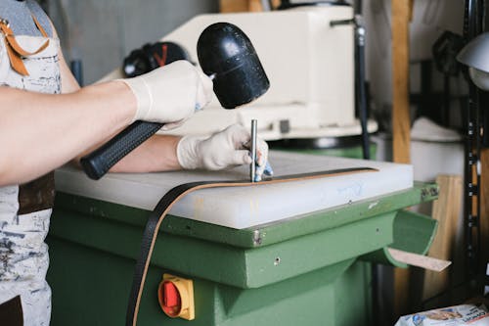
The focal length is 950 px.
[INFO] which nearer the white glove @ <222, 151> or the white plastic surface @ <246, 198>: the white plastic surface
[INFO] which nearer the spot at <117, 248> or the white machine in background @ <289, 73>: the spot at <117, 248>
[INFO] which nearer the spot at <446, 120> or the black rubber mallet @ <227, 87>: the black rubber mallet @ <227, 87>
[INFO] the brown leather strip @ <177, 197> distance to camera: 1.29 m
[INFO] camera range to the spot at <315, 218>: 1.31 m
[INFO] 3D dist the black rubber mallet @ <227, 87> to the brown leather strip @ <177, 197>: 0.20 m
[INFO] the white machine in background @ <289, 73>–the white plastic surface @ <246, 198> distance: 0.80 m
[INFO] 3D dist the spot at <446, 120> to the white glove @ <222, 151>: 0.89 m
